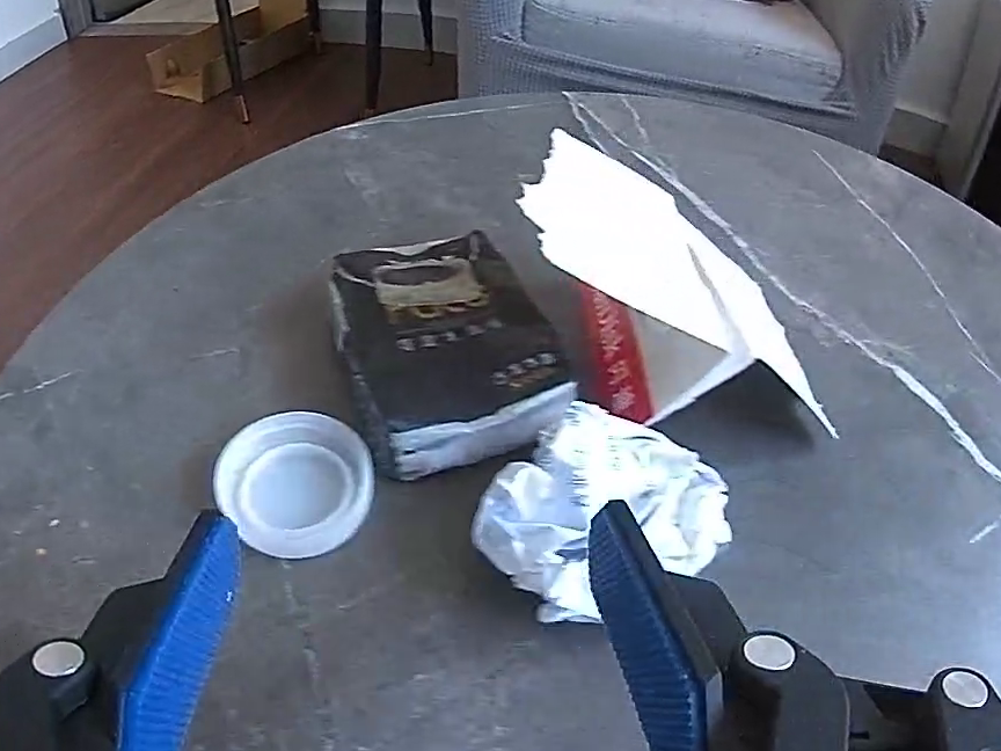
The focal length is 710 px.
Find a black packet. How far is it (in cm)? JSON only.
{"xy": [450, 359], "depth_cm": 19.2}
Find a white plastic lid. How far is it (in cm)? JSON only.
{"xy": [296, 485], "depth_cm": 18.4}
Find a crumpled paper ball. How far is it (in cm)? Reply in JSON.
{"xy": [547, 522], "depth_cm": 14.7}
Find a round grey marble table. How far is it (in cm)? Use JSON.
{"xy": [994, 592], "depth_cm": 14.4}
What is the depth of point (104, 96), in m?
1.659
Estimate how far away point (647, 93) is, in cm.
96.1
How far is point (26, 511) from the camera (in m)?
0.181
